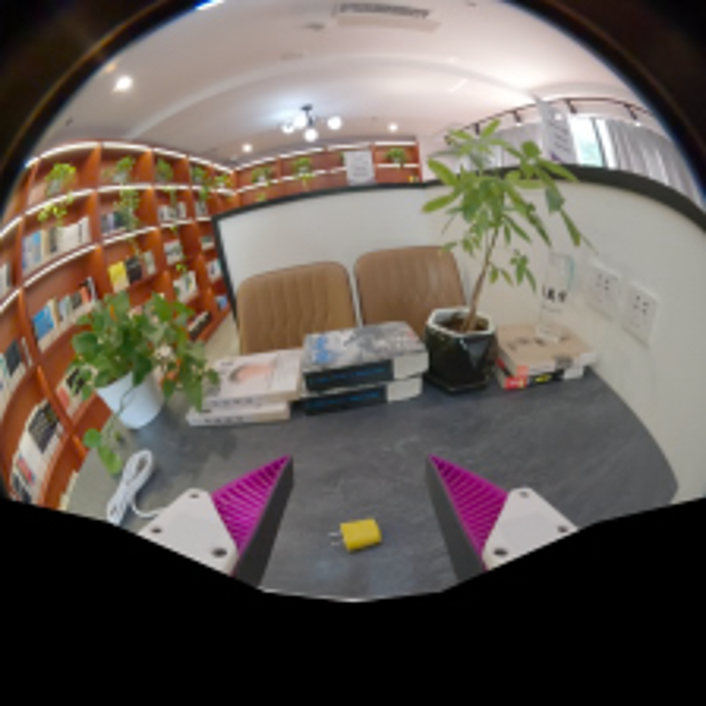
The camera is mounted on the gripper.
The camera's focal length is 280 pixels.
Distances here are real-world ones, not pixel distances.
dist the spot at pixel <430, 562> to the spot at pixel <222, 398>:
42.1 centimeters
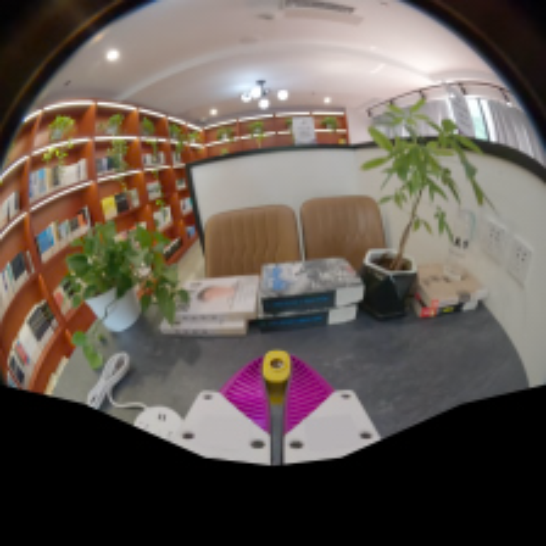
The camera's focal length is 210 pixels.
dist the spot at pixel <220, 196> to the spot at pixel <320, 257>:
84.1 centimeters
